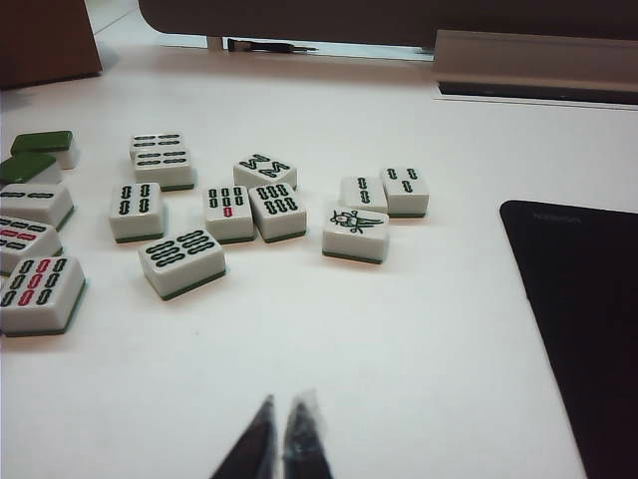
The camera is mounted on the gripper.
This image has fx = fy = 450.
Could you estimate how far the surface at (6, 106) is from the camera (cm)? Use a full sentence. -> The camera's distance to the surface at (6, 106) comes out to 50.1 cm.
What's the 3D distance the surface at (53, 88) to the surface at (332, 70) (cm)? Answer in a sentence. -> The actual distance between the surface at (53, 88) and the surface at (332, 70) is close to 35.5 cm.
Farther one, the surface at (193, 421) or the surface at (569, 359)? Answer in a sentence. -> When the surface at (193, 421) and the surface at (569, 359) are compared by camera distance, the farther is the surface at (569, 359).
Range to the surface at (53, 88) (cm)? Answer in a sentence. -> The range from the camera to the surface at (53, 88) is 54.7 cm.
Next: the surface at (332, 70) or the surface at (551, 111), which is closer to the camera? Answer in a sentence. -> In this photo, of the surface at (332, 70) and the surface at (551, 111), the one closer to the camera is the surface at (551, 111).
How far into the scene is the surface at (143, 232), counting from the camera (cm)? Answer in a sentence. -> The picture puts the surface at (143, 232) at a depth of 32.1 cm.
